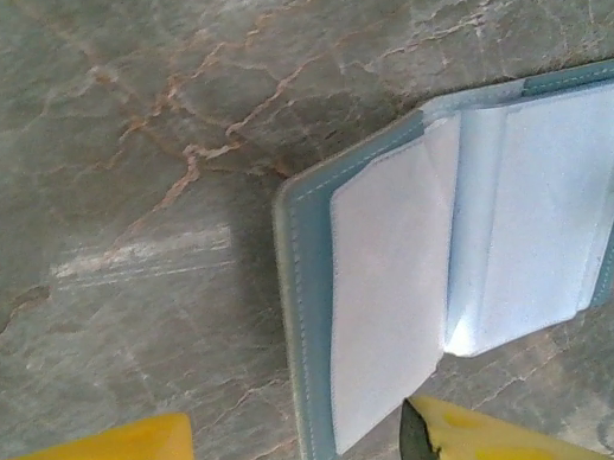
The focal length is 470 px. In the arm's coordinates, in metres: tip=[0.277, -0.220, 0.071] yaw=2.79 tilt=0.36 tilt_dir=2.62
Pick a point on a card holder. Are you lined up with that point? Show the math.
Card holder: pixel (375, 223)
Spot straight below the gripper: (228, 273)
Offset right in the image ≈ 0.034 m
Offset up in the image ≈ 0.023 m
Image right, in the arm's axes = (cos(yaw), sin(yaw)) = (cos(2.79), sin(2.79)) = (-0.939, 0.344)
Image up, in the arm's axes = (-sin(yaw), cos(yaw)) = (-0.344, -0.939)
Move = offset right * image right + offset up * image up = 0.034 * (-0.939, 0.344) + 0.023 * (-0.344, -0.939) = (-0.040, -0.010) m
Goal = tip + move = (0.277, -0.220) + (-0.040, -0.010) = (0.237, -0.230) m
Distance to move = sqrt((-0.040)^2 + (-0.010)^2) = 0.041 m
Lined up (within 0.02 m)? 0.041 >= 0.02, so no
